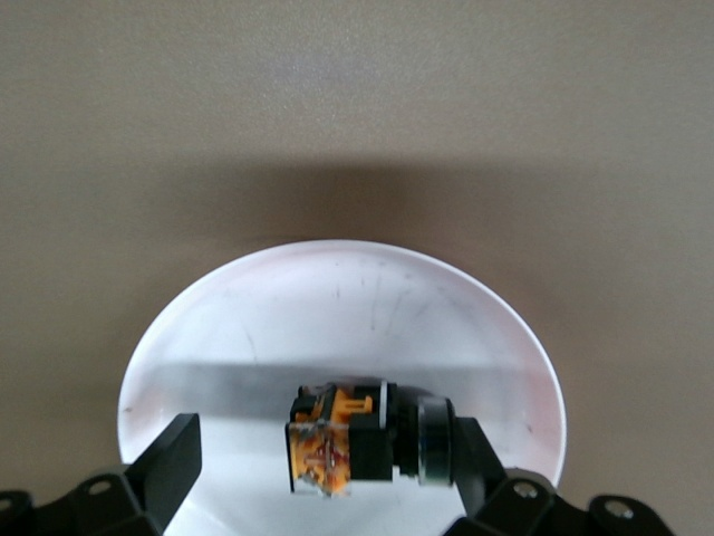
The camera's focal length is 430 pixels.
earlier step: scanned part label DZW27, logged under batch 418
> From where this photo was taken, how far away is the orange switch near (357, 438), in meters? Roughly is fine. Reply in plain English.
0.16 m from the camera.
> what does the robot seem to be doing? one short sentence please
it seems to be picking up a switch-like part from a white dish or placing it there.
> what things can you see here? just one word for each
dish, switch, gripper, surface
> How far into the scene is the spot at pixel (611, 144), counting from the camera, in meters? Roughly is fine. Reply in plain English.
Around 0.16 m.
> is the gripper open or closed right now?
it's open
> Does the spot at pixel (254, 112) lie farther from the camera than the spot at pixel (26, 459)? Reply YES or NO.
NO
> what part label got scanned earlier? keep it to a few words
part label DZW27
